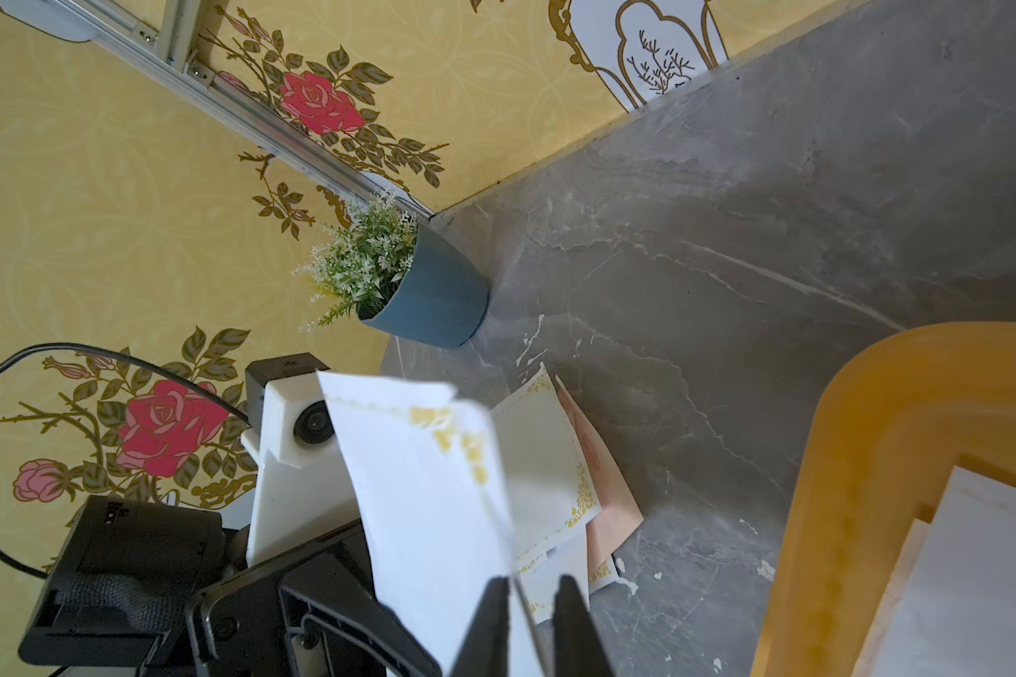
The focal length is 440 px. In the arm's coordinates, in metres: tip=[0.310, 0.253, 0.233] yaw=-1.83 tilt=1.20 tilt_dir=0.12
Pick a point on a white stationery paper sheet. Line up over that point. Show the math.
White stationery paper sheet: at (1009, 655)
Spot straight below the gripper: (789, 636)
Error right in the picture ≈ 0.068 m
Error up in the picture ≈ -0.006 m
Picture right, in the arm's axes = (cos(yaw), sin(yaw)) = (cos(-1.83), sin(-1.83)) = (-0.256, -0.967)
Picture up, in the arm's axes = (-sin(yaw), cos(yaw)) = (0.967, -0.256)
Move = error right × picture right + error up × picture up = 0.068 × (-0.256, -0.967) + (-0.006) × (0.967, -0.256) = (-0.023, -0.064) m
Target = tip + move = (0.310, 0.253) + (-0.023, -0.064) = (0.287, 0.189) m
Length of the move = √((-0.023)² + (-0.064)²) = 0.068 m
Lined up before moving (within 0.02 m)? 0.068 ≥ 0.02, so no
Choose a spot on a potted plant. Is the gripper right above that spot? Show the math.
Potted plant: at (390, 272)
Spot straight below the gripper: (789, 636)
Error right in the picture ≈ -0.283 m
Error up in the picture ≈ 0.321 m
Picture right, in the arm's axes = (cos(yaw), sin(yaw)) = (cos(-1.83), sin(-1.83)) = (-0.256, -0.967)
Picture up, in the arm's axes = (-sin(yaw), cos(yaw)) = (0.967, -0.256)
Move = error right × picture right + error up × picture up = -0.283 × (-0.256, -0.967) + 0.321 × (0.967, -0.256) = (0.383, 0.191) m
Target = tip + move = (0.310, 0.253) + (0.383, 0.191) = (0.693, 0.444) m
Length of the move = √(0.383² + 0.191²) = 0.428 m
Lined up (within 0.02 m)? 0.428 ≥ 0.02, so no
